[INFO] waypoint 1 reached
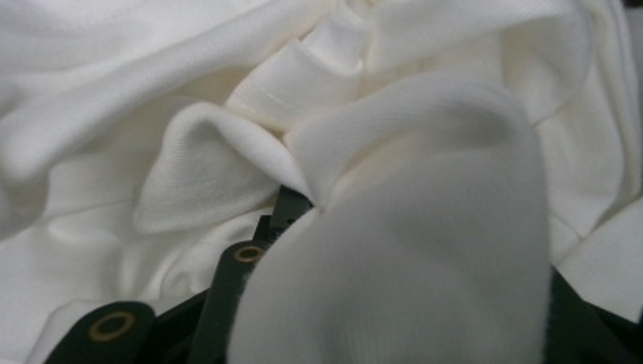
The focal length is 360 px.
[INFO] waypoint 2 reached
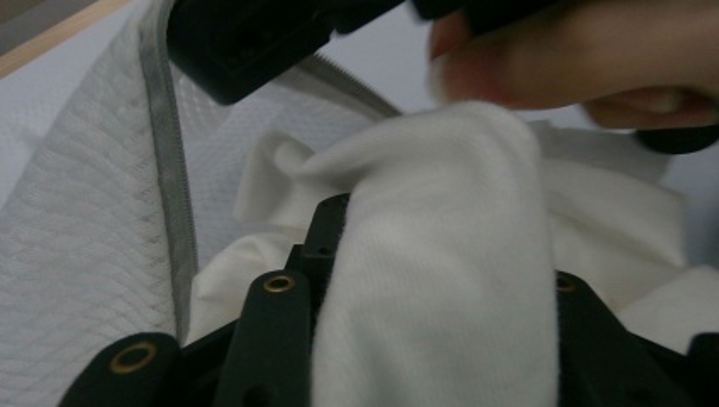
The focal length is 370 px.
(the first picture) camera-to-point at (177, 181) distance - 11.4 centimetres
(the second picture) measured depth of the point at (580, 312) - 6.5 centimetres
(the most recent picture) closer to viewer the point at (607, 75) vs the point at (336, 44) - the point at (607, 75)
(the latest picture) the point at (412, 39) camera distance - 27.6 centimetres
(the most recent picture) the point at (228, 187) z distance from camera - 21.3 centimetres
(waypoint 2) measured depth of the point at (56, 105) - 27.5 centimetres
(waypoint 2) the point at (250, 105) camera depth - 25.2 centimetres
